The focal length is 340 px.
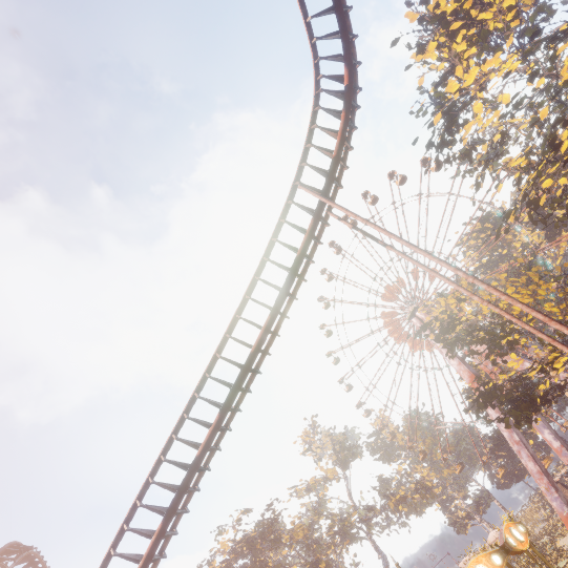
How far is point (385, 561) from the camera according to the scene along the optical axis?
4948 cm

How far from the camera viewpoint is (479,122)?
2989 centimetres

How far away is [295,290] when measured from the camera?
15.3 metres

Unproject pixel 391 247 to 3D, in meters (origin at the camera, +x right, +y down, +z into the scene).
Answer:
(4.09, -1.36, 12.92)

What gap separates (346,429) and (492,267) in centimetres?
4370

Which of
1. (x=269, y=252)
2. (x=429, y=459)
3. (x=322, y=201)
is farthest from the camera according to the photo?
(x=429, y=459)

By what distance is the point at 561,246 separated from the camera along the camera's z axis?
54.8 metres

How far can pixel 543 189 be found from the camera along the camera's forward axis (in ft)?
83.1

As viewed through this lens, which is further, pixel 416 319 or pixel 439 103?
pixel 416 319

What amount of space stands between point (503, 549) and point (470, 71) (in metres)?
31.3

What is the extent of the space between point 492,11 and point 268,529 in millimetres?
58514

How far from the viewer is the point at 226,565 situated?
44643 mm

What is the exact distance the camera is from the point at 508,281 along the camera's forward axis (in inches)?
1041

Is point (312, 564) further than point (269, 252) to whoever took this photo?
Yes

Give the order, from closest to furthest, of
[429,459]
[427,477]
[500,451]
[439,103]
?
[439,103]
[500,451]
[427,477]
[429,459]

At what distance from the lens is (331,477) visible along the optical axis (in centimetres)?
5702

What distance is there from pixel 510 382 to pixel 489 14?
28.4 metres

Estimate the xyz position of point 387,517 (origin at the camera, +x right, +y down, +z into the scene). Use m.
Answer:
(18.94, 42.53, 58.46)

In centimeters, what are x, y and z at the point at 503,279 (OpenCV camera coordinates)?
(1745, -25, 2669)

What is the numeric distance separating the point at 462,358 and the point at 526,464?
12847 mm

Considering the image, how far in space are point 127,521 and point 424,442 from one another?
2764 inches

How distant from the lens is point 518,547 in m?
8.46
